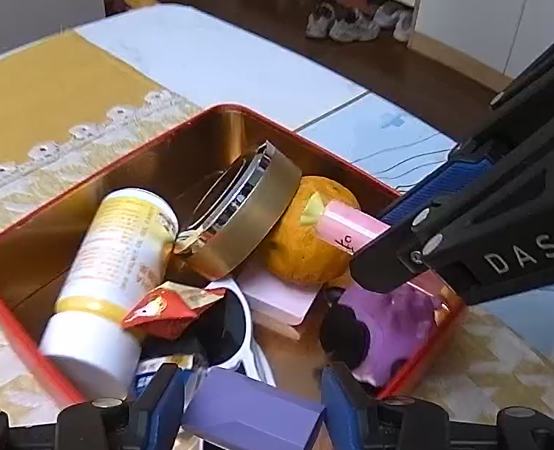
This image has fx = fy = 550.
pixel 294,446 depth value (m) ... 0.128
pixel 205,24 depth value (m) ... 0.529
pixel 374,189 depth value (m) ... 0.281
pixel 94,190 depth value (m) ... 0.276
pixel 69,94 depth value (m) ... 0.427
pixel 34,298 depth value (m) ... 0.272
